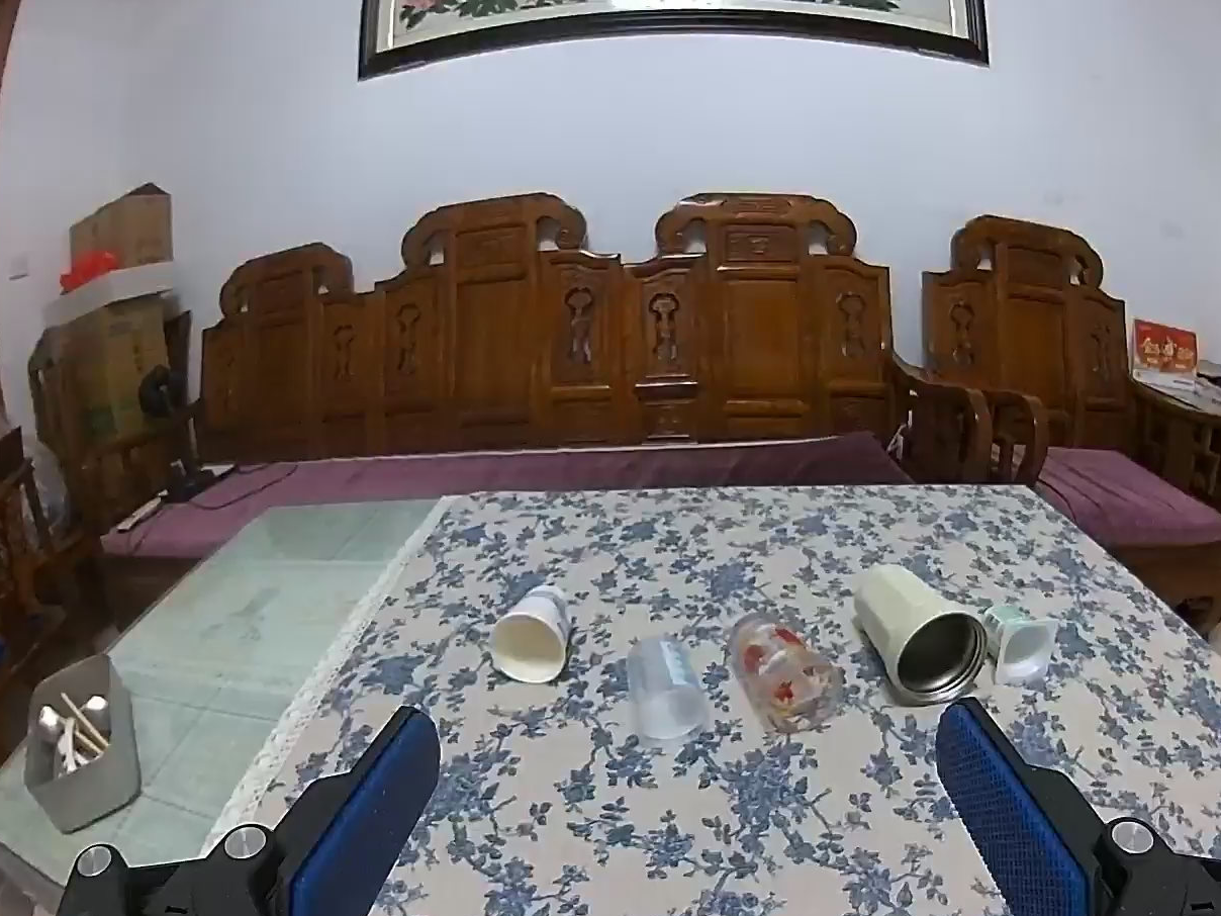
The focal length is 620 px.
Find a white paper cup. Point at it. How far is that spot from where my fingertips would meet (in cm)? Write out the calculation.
Where the fingertips would meet: at (688, 695), depth ≈ 13.1 cm
White paper cup: at (530, 638), depth ≈ 53.1 cm
Forward = object depth - fingertip depth = 53.1 - 13.1 = 40.0 cm
Right of the fingertips ≈ -14.1 cm
Down from the fingertips ≈ 5.8 cm
Distance = sqrt(forward^2 + right^2 + down^2) = sqrt(40.0^2 + (-14.1)^2 + 5.8^2) = 42.8 cm
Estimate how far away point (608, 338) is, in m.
1.539
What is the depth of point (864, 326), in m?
1.527
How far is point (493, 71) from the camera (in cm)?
130.0
